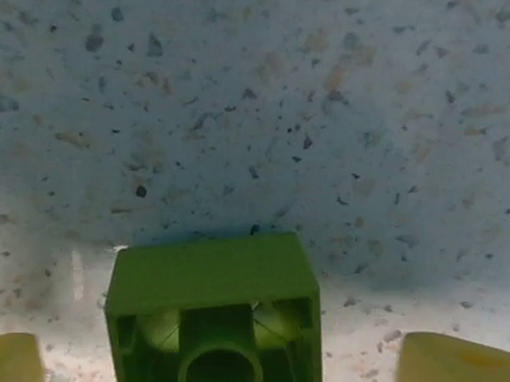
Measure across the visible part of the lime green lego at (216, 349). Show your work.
Real span ≈ 3.2 cm
Opposite edges: (113, 360), (319, 339)
Span in the image = √((319 − 113)² + (360 − 339)²) = 207 px
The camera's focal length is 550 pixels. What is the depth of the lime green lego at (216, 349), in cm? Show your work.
Depth = focal length × real span ÷ span in the image = 550 × 3.2 ÷ 207 = 8.5 cm
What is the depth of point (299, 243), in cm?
9.7
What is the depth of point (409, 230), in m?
0.10
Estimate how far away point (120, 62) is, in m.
0.09
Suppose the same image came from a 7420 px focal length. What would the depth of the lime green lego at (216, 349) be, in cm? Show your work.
Depth = focal length × real span ÷ span in the image = 7420 × 3.2 ÷ 207 = 114.7 cm
